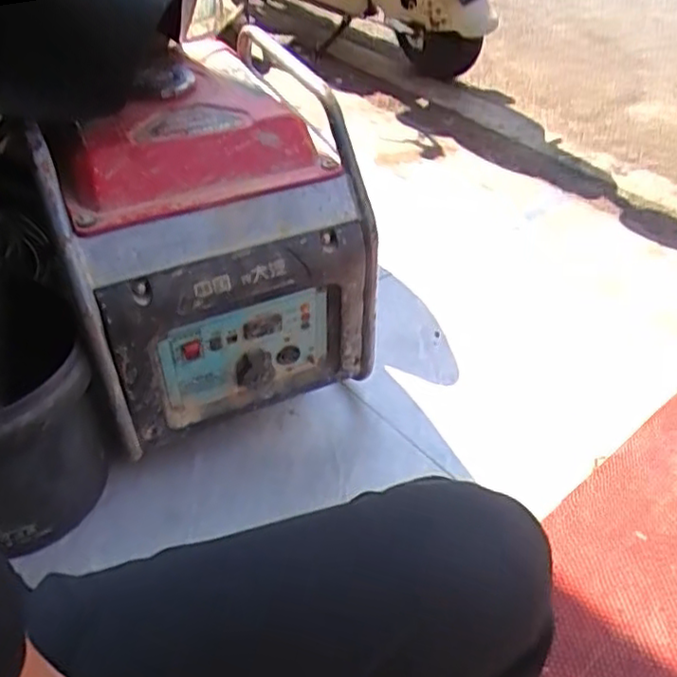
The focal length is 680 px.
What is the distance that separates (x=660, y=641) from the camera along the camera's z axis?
833 mm

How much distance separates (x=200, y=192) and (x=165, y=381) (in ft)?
0.827

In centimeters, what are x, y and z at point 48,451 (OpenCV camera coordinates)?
(-34.5, 13.5, 80.9)

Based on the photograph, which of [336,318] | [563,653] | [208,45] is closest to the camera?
[563,653]

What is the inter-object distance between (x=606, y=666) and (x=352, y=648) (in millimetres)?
542

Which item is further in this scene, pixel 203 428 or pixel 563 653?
pixel 203 428

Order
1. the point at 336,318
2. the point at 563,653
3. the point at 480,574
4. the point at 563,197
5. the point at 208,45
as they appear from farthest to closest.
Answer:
the point at 563,197 → the point at 208,45 → the point at 336,318 → the point at 563,653 → the point at 480,574

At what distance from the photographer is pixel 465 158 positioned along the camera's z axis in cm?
176.5

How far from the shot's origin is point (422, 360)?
3.783 ft

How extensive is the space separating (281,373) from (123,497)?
29.7cm

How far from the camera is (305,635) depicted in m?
0.421

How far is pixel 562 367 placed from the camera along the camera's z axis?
1.649 metres

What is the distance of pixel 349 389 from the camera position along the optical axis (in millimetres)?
1123

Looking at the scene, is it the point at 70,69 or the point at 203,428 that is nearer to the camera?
the point at 70,69

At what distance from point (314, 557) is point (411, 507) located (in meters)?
0.069

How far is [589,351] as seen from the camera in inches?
63.10

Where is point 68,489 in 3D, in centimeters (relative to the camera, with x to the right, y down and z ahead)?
(-34.3, 19.2, 86.2)

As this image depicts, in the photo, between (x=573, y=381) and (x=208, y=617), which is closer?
(x=208, y=617)

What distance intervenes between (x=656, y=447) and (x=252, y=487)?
0.623m

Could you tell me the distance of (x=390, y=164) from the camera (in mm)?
1738

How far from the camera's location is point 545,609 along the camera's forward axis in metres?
0.393

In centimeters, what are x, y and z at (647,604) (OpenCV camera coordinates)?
(39.2, 33.8, 86.2)

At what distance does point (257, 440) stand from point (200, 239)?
1.156 feet
